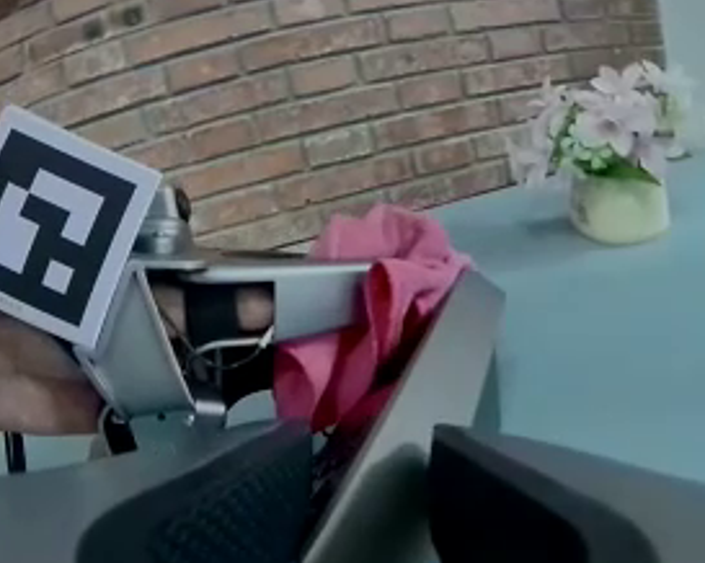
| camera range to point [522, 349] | 0.29 meters |
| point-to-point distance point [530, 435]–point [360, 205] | 0.50 meters |
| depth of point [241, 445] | 0.10 meters |
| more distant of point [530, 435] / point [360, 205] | Point [360, 205] |
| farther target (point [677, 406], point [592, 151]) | Point [592, 151] |
